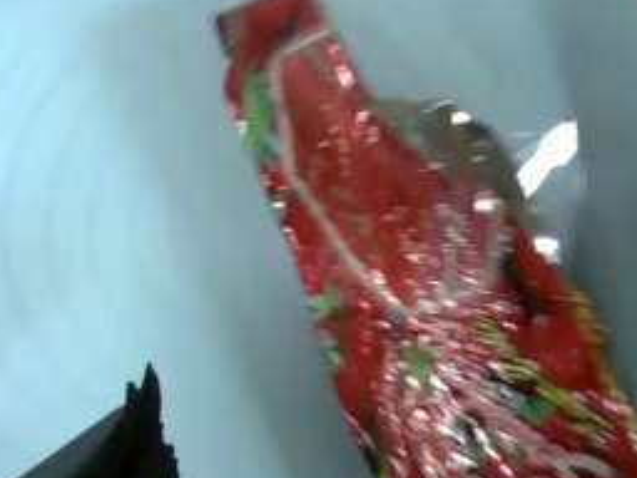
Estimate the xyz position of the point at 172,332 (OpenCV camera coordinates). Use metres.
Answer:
(-0.027, 0.017, 0.159)

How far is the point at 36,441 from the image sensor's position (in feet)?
0.512

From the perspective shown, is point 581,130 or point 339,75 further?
point 581,130

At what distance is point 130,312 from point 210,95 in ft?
0.140

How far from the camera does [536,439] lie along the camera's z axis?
0.147 metres

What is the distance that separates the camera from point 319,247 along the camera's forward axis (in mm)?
145

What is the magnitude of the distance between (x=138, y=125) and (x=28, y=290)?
0.113ft

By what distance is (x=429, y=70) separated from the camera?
16.2 centimetres

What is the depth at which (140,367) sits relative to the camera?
0.159 m

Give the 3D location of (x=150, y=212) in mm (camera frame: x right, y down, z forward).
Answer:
(-30, -5, 153)

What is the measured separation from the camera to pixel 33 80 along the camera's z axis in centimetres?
14.2

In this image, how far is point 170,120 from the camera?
15.0cm

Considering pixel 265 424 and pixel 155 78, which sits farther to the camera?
pixel 265 424

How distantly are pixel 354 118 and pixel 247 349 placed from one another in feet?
0.173

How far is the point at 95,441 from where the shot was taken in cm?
8.6

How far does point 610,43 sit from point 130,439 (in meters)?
0.122

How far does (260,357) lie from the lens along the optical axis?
16.5 centimetres

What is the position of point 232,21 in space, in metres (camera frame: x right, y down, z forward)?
(-0.015, -0.039, 0.146)

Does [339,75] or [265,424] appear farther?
[265,424]

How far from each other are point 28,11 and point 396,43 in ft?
0.219
